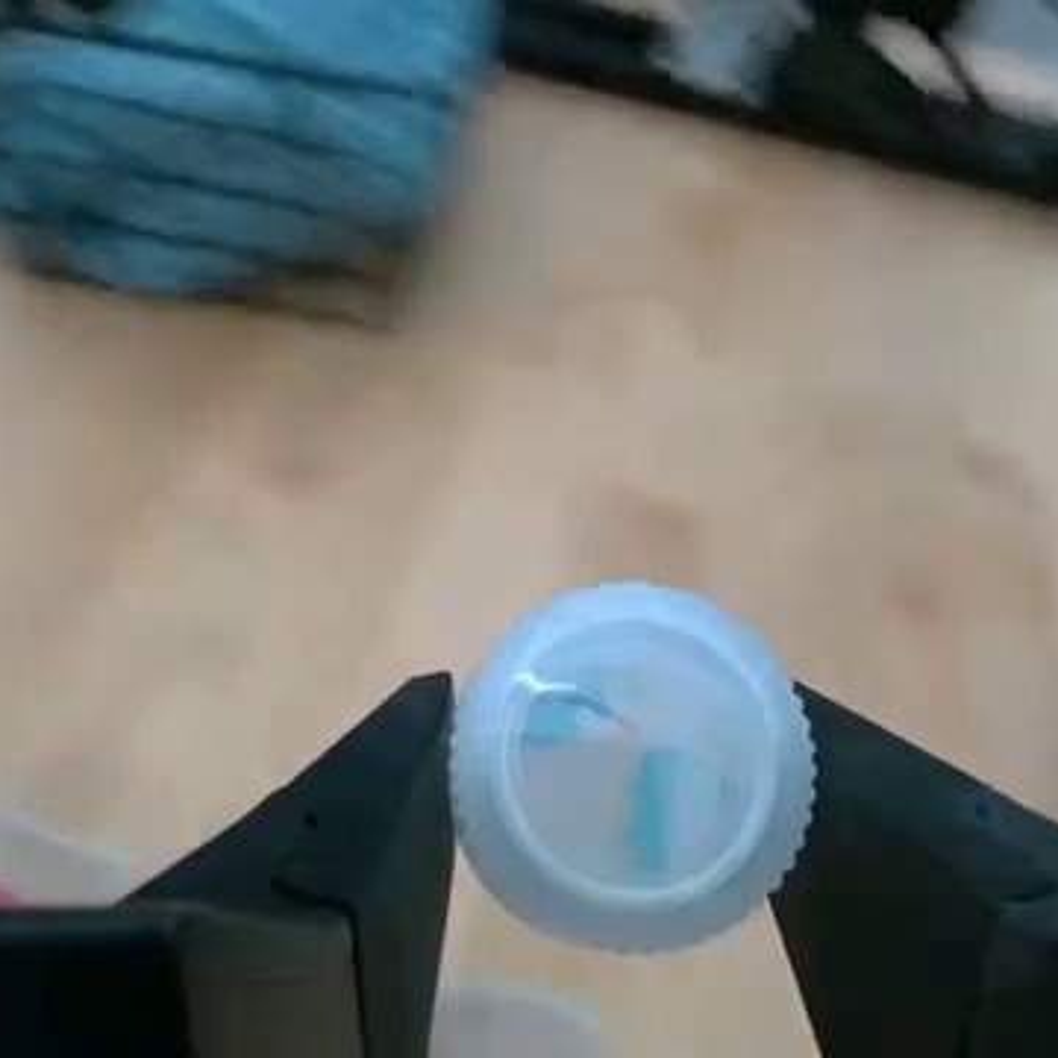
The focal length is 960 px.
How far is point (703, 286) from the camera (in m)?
0.449
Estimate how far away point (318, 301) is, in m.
0.405
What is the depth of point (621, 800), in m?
0.079
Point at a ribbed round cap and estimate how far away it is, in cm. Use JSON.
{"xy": [745, 853], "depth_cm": 7.9}
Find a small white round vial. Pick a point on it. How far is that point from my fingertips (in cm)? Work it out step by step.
Where the fingertips would meet: pixel (601, 705), depth ~ 11.0 cm
Small white round vial: pixel (630, 768), depth ~ 8.0 cm
Forward = object depth - fingertip depth = 8.0 - 11.0 = -3.0 cm
Right of the fingertips ~ 0.0 cm
Down from the fingertips ~ 0.0 cm
Straight-line distance = sqrt(forward**2 + right**2 + down**2) = sqrt((-3.0)**2 + 0.0**2 + 0.0**2) = 3.0 cm
